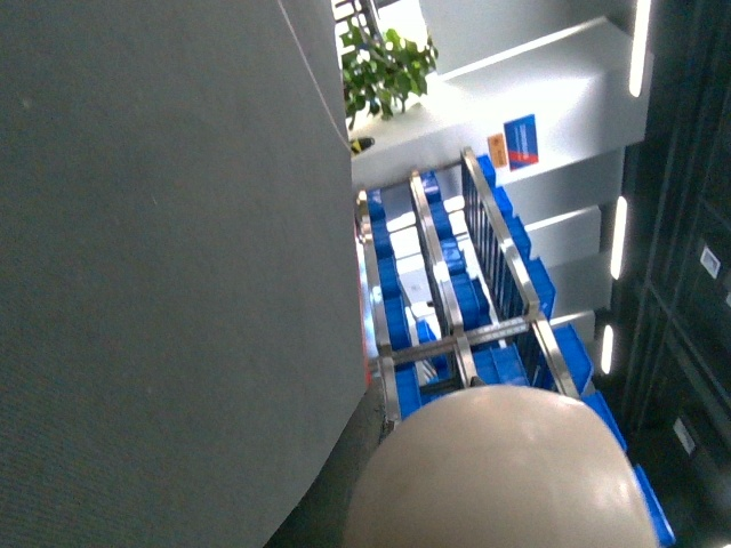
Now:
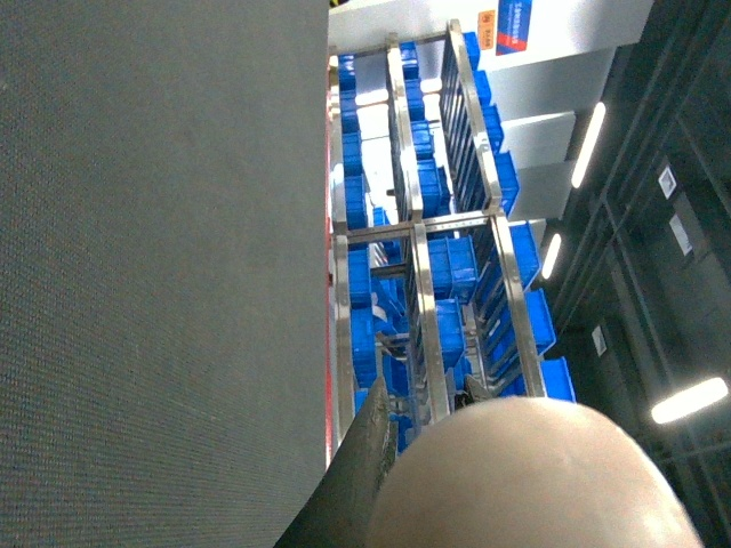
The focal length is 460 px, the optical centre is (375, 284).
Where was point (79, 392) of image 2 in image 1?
out of view
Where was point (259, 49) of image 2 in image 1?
[297, 255]
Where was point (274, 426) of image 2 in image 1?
out of view
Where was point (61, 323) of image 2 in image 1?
out of view
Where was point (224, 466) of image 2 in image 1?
out of view
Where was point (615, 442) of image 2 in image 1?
on the gripper
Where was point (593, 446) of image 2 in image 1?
on the gripper
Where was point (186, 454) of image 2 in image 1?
out of view
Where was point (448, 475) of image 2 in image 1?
on the gripper
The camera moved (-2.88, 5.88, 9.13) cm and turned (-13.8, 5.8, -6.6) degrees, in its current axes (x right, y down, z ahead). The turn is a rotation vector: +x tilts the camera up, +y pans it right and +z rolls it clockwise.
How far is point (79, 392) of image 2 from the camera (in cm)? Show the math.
In image 1: out of view, so can't triangulate
Estimated depth ~ 20.2 cm
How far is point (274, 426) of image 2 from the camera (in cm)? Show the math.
In image 1: out of view, so can't triangulate
Estimated depth ~ 42.1 cm
